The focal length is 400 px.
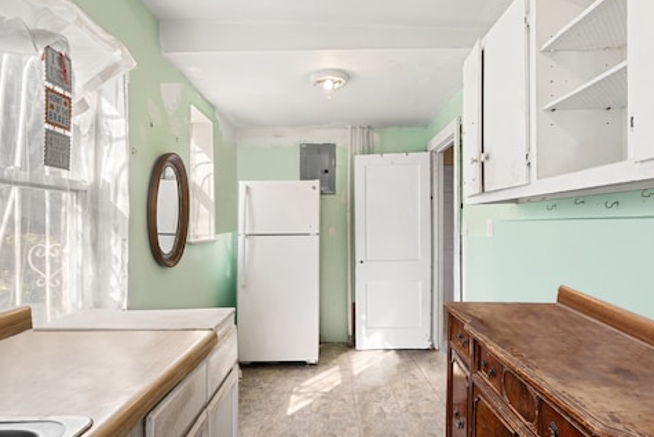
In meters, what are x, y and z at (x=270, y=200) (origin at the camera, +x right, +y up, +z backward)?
(-0.49, 0.16, -3.58)

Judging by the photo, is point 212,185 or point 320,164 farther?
point 320,164

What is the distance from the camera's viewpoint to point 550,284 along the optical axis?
5.66 ft

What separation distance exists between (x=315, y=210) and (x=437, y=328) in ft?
5.37

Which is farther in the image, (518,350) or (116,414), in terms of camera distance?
(518,350)

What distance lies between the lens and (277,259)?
11.7 feet

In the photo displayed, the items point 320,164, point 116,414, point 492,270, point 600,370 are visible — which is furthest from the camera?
point 320,164

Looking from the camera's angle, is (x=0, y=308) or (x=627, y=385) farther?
(x=0, y=308)

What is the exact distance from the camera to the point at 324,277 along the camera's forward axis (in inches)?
164

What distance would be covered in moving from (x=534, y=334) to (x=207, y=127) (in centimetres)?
285

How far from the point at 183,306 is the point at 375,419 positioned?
1.42 m

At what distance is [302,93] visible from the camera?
3102 mm

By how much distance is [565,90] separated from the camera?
1.40m

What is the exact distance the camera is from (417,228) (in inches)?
151

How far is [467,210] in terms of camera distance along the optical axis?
112 inches

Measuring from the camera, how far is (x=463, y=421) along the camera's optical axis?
1.56 metres

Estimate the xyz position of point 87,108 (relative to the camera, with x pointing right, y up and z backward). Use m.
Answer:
(-0.96, 0.44, -1.67)

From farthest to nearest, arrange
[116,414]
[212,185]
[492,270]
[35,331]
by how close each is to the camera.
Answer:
1. [212,185]
2. [492,270]
3. [35,331]
4. [116,414]

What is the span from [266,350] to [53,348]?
8.26 feet

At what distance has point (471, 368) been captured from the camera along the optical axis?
1406 mm

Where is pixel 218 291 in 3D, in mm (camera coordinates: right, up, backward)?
(-940, -639, -3502)

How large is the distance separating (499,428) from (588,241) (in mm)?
777

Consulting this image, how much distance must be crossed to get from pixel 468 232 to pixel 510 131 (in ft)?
4.41
